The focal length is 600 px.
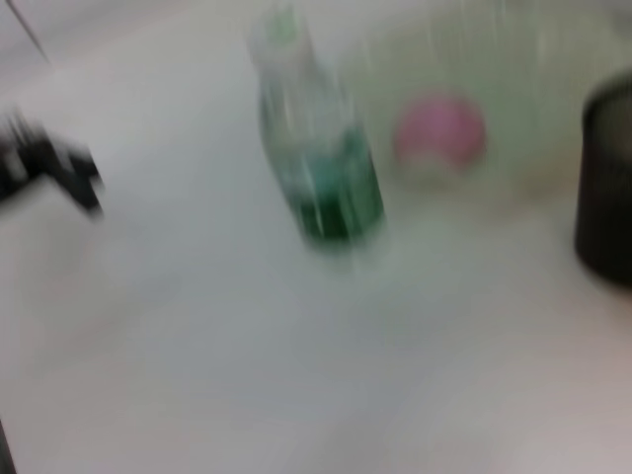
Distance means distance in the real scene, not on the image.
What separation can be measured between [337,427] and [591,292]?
0.540 ft

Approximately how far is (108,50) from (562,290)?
2.029 ft

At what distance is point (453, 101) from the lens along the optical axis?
418 mm

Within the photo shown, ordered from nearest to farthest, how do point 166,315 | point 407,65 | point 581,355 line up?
1. point 581,355
2. point 166,315
3. point 407,65

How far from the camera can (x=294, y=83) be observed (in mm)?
315

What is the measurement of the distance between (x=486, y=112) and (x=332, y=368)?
24.4 cm

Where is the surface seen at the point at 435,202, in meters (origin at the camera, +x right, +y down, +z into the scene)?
(0.081, -0.025, 0.425)

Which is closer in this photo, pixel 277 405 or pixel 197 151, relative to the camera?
pixel 277 405

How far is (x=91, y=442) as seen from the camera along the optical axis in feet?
1.184

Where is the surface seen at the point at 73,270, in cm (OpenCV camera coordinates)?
(-19.3, 2.5, 46.7)

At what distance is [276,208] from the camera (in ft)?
1.515

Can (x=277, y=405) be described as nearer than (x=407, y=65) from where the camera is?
Yes

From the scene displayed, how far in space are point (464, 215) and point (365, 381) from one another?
5.46 inches

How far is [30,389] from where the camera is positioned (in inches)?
15.68

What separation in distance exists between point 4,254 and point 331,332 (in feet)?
0.992

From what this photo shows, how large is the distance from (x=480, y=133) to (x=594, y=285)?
0.444ft

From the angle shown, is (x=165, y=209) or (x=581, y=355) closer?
(x=581, y=355)

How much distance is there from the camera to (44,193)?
54.9 centimetres

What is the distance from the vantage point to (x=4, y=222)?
0.531 m

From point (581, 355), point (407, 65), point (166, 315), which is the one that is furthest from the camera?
point (407, 65)

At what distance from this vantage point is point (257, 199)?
474mm

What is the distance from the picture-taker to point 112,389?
0.383m

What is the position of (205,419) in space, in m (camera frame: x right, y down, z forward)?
(-0.068, 0.106, 0.352)
